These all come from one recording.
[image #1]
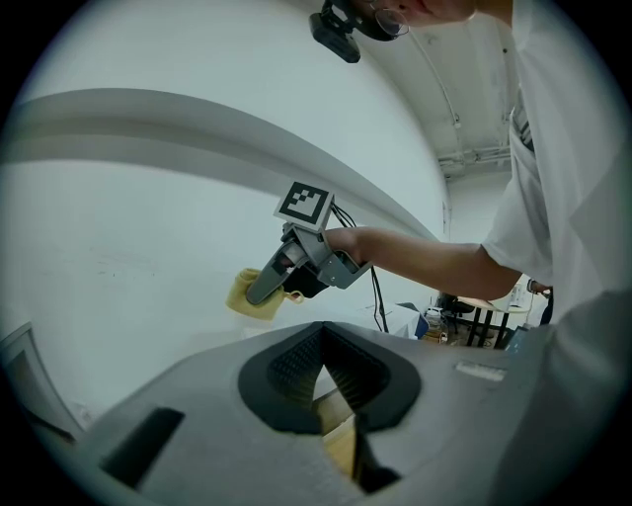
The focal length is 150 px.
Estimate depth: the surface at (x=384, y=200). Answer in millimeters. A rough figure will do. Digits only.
824
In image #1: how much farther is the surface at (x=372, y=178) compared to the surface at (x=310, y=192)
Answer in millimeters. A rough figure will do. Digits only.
490
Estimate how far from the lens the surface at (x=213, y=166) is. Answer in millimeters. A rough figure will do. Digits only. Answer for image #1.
396
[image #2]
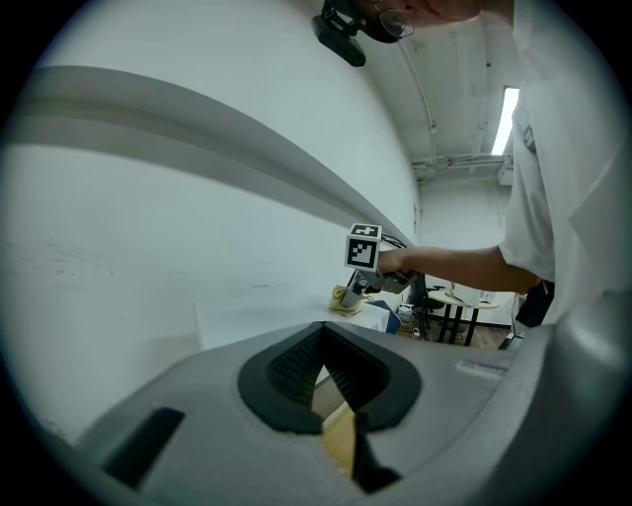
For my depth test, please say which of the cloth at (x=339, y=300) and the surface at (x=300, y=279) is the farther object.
surface at (x=300, y=279)
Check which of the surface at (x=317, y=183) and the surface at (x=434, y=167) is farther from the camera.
surface at (x=434, y=167)
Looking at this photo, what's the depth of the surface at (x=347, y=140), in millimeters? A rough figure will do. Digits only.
703
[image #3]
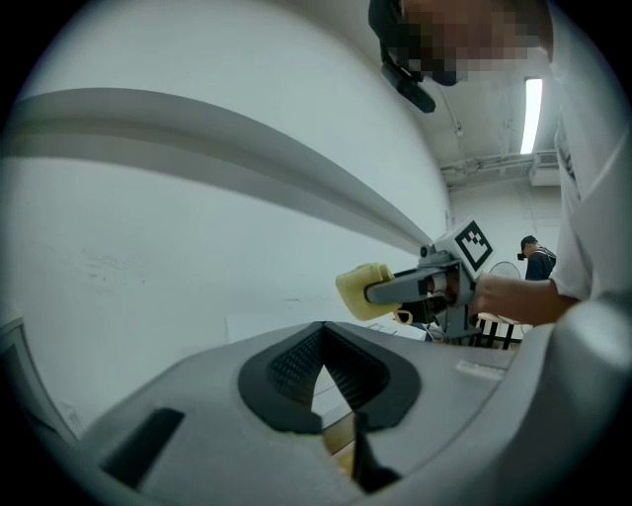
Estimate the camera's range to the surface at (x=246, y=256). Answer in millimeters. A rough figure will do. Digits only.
460
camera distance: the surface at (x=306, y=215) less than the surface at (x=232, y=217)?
No.
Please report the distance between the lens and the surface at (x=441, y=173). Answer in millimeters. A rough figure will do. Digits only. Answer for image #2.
2532
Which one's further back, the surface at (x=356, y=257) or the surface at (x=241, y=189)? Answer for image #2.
surface at (x=241, y=189)
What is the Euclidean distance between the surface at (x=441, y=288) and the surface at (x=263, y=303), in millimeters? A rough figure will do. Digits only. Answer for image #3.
502
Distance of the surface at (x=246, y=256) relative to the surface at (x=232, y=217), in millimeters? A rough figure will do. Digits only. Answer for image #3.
133
